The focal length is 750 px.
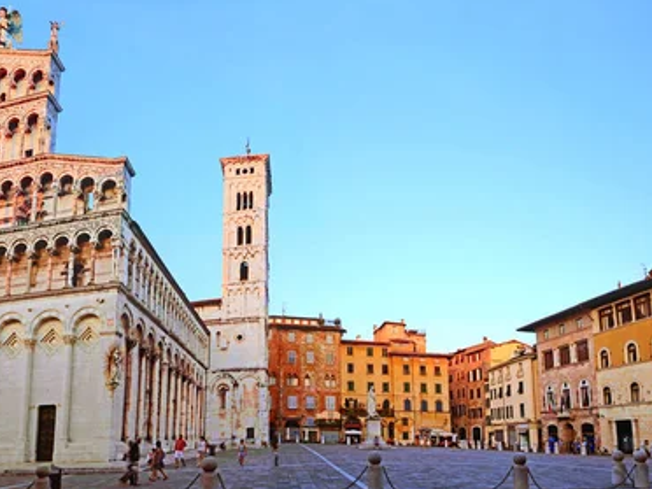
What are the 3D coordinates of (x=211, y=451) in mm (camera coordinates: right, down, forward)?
(-6808, 12236, 43760)

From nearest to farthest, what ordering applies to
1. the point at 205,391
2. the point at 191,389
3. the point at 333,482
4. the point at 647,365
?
the point at 333,482 → the point at 647,365 → the point at 191,389 → the point at 205,391

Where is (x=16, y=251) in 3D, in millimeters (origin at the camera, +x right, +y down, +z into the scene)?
(-15361, 351, 36092)

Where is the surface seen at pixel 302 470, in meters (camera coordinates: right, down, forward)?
(-0.95, 8.90, 29.36)

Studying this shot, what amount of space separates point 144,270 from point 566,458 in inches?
996

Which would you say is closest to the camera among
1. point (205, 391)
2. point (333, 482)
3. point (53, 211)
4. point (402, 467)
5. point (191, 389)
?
point (333, 482)

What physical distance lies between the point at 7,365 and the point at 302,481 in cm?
1820

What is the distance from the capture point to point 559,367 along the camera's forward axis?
5526 centimetres

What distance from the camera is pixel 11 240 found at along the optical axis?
36013 mm

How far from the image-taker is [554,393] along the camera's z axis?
5619cm

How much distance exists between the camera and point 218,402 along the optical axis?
231ft

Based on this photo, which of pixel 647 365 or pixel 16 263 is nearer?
pixel 16 263

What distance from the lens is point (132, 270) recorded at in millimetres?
36518

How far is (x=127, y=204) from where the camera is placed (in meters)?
36.1

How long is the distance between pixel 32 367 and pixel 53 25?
20627 millimetres

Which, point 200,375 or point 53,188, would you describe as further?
point 200,375

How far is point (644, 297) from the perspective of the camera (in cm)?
4555

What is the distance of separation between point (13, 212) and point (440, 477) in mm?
25443

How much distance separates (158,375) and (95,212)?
12.1 metres

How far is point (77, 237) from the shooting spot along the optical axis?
35016 mm

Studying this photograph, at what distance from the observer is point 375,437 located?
54184 millimetres

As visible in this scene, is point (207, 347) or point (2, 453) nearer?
point (2, 453)

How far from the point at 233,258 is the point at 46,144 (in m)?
37.1
